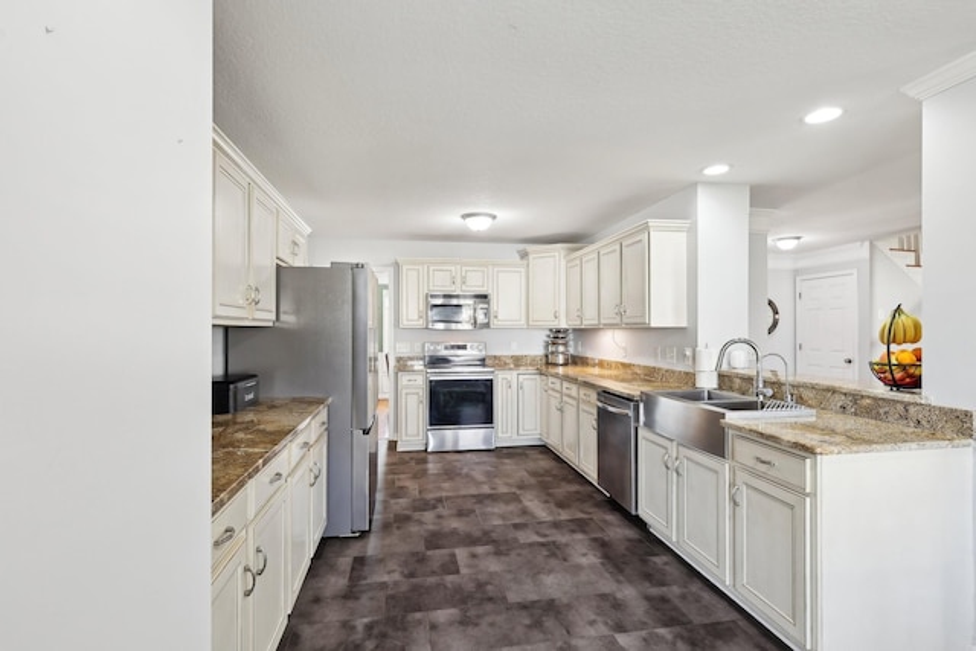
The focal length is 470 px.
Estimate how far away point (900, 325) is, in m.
2.48
